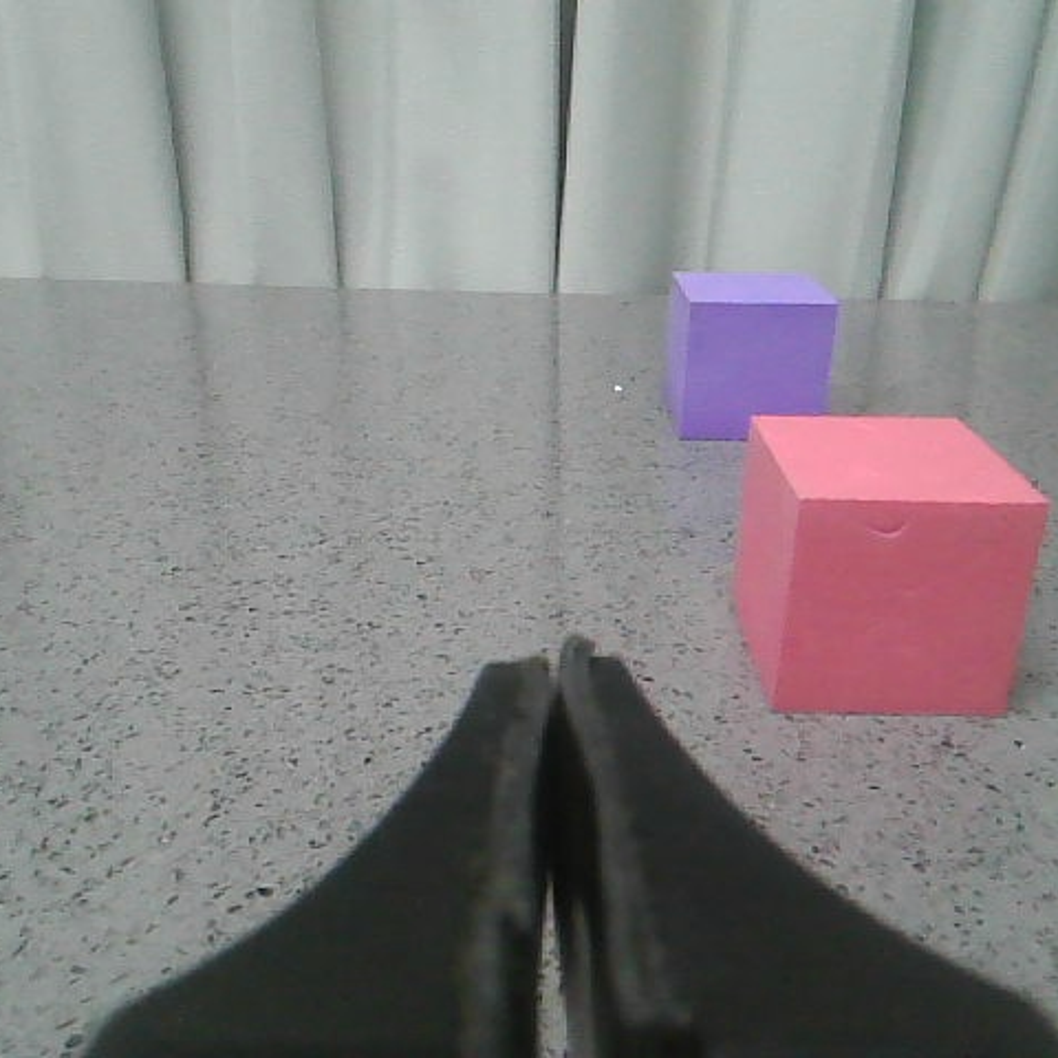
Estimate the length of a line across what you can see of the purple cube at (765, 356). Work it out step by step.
Physical size ~ 6.8 cm
Endpoints: (670, 353), (830, 359)
Size in pixels = sqrt((830 - 670)**2 + (359 - 353)**2) = 160 px
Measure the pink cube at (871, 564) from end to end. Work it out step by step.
Physical size ~ 8.0 cm
Endpoints: (737, 562), (1033, 568)
Size in pixels = sqrt((1033 - 737)**2 + (568 - 562)**2) = 296 px
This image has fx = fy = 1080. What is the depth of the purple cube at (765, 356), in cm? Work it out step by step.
Depth = focal length * physical size / size in pixels = 1080 * 6.8 / 160 = 45.9 cm
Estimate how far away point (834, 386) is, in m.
0.540
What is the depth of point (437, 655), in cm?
30.0
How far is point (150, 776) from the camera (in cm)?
25.0
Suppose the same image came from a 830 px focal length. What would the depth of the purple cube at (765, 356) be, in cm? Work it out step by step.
Depth = focal length * physical size / size in pixels = 830 * 6.8 / 160 = 35.3 cm
